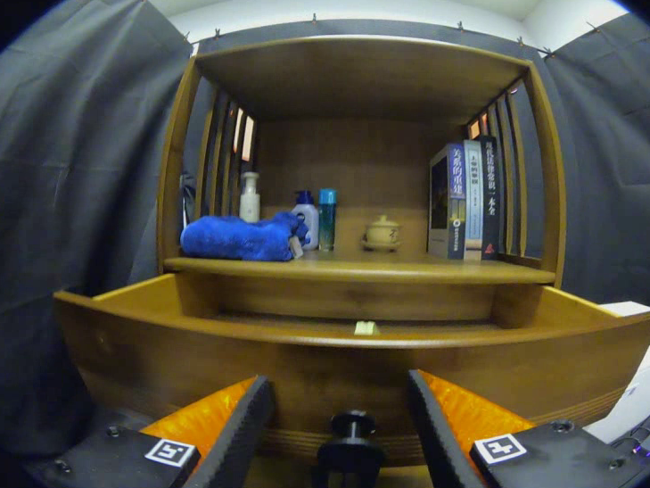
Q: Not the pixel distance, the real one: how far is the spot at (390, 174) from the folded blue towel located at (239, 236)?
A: Around 39.8 centimeters.
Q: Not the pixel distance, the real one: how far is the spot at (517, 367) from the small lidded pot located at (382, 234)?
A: Around 45.5 centimeters.
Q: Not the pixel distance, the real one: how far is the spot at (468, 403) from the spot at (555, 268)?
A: Around 29.8 centimeters.
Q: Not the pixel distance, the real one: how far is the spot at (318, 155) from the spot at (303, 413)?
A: Around 62.3 centimeters.
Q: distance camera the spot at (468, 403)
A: Close to 9.6 centimeters.
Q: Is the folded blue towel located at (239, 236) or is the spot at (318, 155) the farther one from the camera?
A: It would be the spot at (318, 155).
